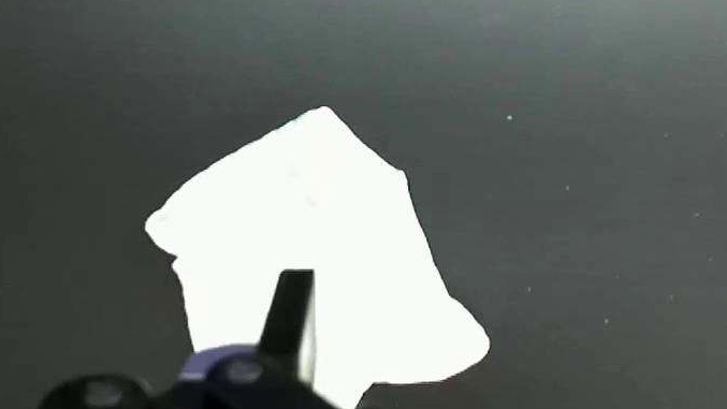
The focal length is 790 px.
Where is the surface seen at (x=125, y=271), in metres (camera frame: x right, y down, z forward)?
(-0.159, 0.044, 0.528)

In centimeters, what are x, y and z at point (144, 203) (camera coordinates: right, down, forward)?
(-14.3, -0.1, 52.0)

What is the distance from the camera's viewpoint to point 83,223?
0.524 metres

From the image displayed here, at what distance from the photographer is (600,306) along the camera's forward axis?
519mm

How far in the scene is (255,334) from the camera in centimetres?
53.3

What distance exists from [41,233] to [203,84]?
14.8cm

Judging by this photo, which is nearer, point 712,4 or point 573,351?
point 712,4

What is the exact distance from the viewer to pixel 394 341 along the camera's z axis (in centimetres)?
53.0

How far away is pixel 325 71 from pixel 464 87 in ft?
0.291

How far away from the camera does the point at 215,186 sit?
0.517 meters

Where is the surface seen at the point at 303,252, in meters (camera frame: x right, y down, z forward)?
(-0.040, 0.032, 0.523)

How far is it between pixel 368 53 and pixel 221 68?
94mm

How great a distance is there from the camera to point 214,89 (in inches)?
19.97

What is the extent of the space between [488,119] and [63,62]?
273 mm

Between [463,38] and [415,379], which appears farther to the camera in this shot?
[415,379]

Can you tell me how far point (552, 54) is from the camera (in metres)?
0.497

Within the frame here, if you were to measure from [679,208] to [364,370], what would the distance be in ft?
0.767

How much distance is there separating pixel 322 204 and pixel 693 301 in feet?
0.831

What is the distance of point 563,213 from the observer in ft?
1.672

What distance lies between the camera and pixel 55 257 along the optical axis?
52.9 cm
